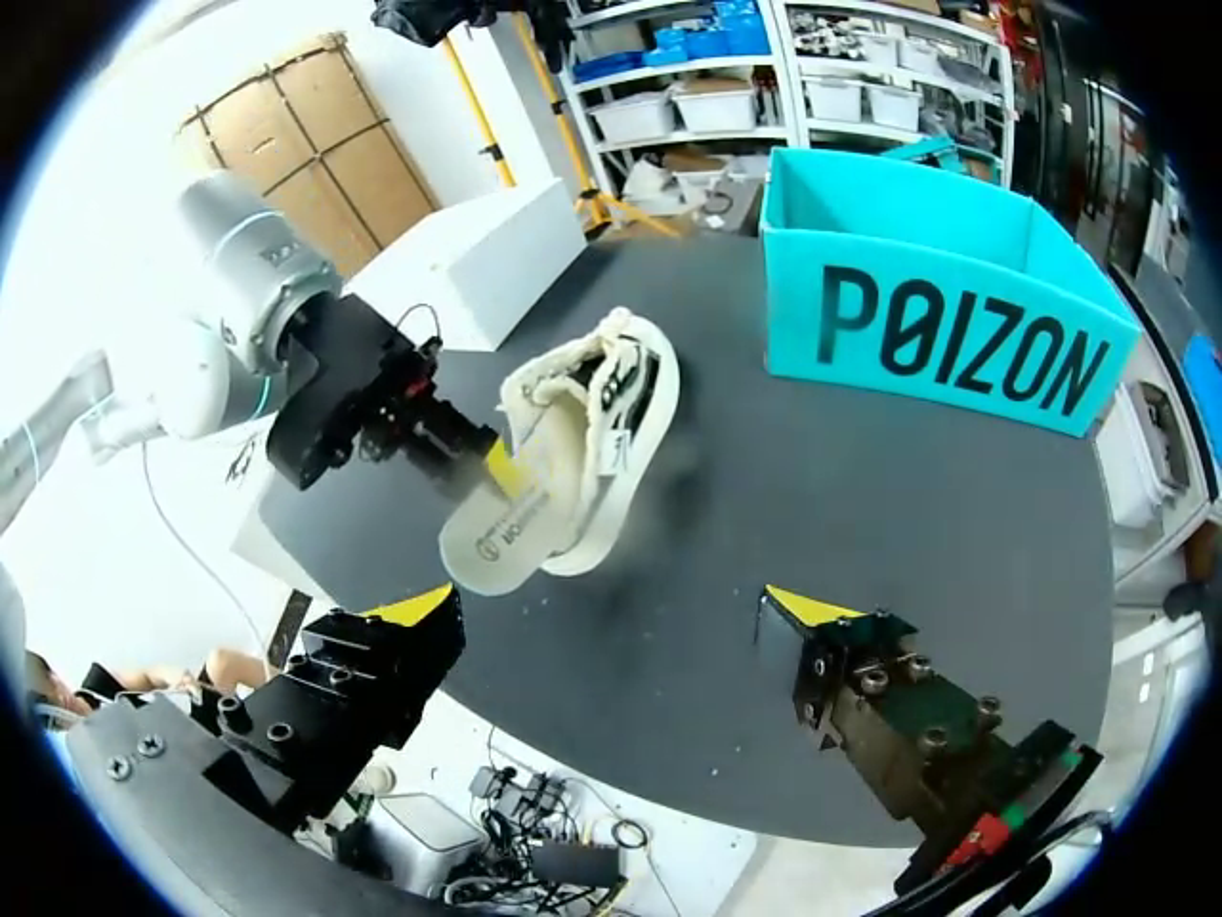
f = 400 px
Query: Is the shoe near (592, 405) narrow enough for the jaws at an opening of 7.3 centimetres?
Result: No.
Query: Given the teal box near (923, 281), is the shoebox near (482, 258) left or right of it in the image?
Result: left
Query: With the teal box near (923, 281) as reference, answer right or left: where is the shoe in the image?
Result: left
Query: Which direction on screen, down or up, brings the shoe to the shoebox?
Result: up
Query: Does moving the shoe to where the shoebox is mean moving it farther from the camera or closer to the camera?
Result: farther
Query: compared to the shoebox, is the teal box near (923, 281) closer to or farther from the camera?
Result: closer
